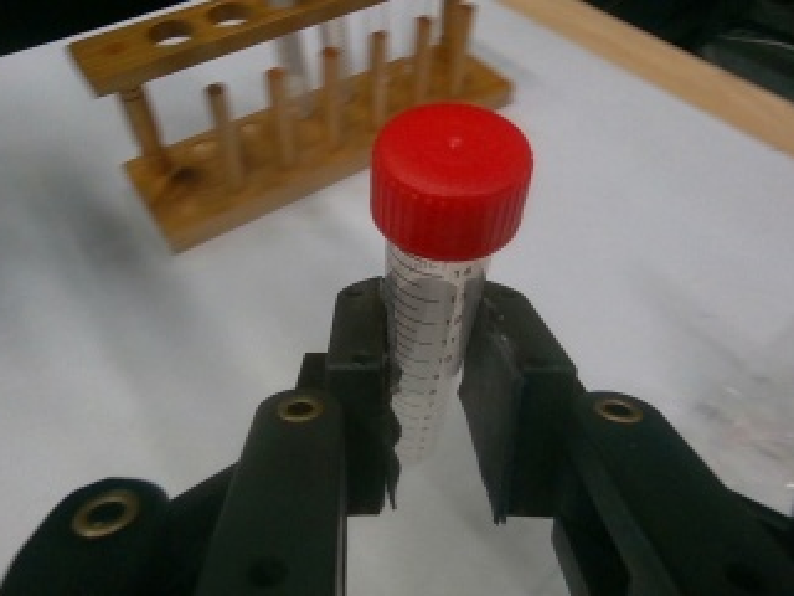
Which horizontal direction in the frame leads the wooden test-tube rack at (x=214, y=180) to the red cap at (x=452, y=152)?

right

Is the width of the red cap at (x=452, y=152) too great for fingers that open to 4 cm? True or false?

False

Thinking about the red cap at (x=452, y=152), would the wooden test-tube rack at (x=214, y=180) need to go farther away from the camera or closer to the camera to end up in the same spot?

closer

